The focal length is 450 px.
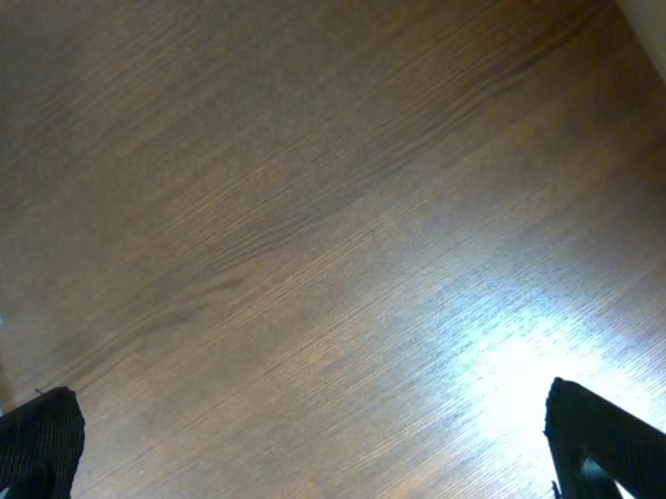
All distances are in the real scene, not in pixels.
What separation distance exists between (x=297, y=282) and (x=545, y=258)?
0.681ft

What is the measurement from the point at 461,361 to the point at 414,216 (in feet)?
0.420

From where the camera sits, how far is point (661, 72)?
0.387 metres

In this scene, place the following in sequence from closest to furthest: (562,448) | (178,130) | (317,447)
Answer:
(562,448) → (178,130) → (317,447)

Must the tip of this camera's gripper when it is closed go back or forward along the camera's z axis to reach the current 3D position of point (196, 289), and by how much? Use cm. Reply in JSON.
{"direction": "forward", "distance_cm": 26.4}

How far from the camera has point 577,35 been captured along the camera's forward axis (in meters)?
0.378

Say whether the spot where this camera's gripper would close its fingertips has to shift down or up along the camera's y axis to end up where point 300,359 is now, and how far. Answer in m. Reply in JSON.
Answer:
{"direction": "down", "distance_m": 0.057}

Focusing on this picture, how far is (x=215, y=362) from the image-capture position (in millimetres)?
364

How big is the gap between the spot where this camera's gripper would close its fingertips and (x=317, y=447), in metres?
0.314

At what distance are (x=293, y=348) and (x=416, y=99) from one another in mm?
226

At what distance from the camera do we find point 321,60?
35.6cm

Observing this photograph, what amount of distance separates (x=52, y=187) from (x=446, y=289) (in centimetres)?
32.9

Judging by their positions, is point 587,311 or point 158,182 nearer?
point 158,182

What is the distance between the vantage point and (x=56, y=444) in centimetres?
8.2

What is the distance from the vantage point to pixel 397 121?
366 mm

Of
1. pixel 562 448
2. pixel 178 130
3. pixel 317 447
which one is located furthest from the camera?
pixel 317 447

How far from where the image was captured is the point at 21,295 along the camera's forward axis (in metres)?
0.343

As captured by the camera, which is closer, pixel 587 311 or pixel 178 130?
pixel 178 130

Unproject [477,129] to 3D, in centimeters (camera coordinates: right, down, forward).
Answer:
(11.7, -9.7, 37.4)

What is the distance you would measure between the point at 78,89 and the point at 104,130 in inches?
1.50

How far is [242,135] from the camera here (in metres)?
0.353

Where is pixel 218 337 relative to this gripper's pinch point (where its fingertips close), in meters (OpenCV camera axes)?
(-0.086, 0.038, 0.268)

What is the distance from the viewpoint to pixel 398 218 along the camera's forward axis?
37.2cm

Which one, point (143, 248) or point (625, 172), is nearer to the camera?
point (143, 248)

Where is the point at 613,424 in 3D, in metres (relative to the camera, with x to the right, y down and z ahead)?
(0.047, 0.029, 0.079)

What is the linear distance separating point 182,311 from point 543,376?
0.308 m

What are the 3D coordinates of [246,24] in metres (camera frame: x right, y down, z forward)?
(-0.068, -0.177, 0.348)
